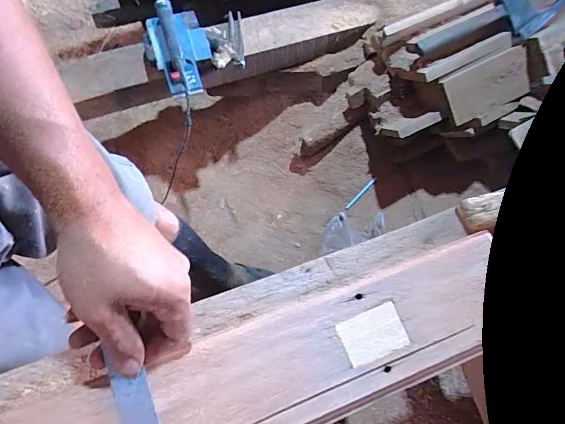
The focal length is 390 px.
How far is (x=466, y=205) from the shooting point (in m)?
0.416

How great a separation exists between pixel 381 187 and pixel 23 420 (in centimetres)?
94.4

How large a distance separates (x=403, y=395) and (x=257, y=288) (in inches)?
24.48

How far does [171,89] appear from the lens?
3.057 ft

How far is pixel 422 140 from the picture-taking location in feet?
3.227

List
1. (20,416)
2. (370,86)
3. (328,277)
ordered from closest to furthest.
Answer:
(20,416) → (328,277) → (370,86)

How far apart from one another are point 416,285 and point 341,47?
831mm

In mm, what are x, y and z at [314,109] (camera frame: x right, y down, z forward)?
(92, -297, 1135)

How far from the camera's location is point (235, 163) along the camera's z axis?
4.081 feet

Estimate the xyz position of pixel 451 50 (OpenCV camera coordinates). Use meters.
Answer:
(0.348, -0.333, 0.806)

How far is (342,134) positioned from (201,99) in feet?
1.689

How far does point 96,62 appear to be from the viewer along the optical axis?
1000 millimetres

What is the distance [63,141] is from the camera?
0.248m

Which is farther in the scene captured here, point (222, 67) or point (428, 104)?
point (222, 67)

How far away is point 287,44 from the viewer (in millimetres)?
1013

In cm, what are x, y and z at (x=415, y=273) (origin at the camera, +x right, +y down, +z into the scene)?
(12.1, 5.6, 35.7)

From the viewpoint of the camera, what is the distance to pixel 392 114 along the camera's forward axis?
0.964m

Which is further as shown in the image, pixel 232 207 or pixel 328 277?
pixel 232 207

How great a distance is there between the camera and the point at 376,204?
1078 mm

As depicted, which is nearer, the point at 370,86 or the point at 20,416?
the point at 20,416

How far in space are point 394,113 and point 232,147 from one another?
0.526 meters

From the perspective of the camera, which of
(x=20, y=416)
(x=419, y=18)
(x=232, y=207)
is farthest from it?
(x=232, y=207)

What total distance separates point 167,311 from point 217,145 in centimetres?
103.6
